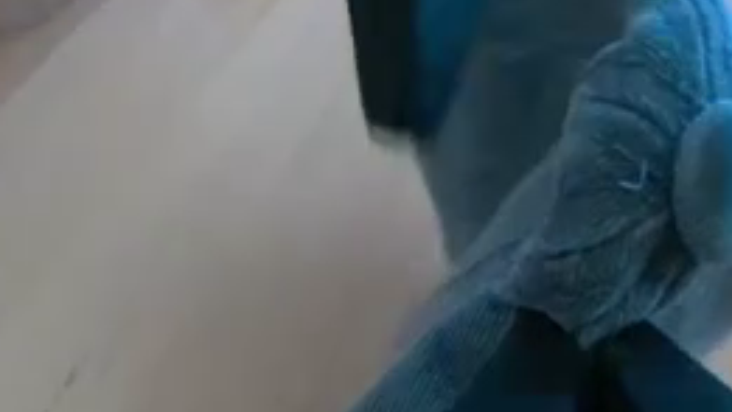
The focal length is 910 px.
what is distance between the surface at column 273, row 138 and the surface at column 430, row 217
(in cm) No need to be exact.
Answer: 6
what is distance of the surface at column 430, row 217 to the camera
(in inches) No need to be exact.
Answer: 12
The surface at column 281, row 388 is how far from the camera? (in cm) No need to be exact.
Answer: 29
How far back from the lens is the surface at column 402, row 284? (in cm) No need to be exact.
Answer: 31
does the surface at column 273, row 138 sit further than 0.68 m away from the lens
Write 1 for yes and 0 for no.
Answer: 0
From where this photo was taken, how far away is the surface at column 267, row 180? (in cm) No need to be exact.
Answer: 31
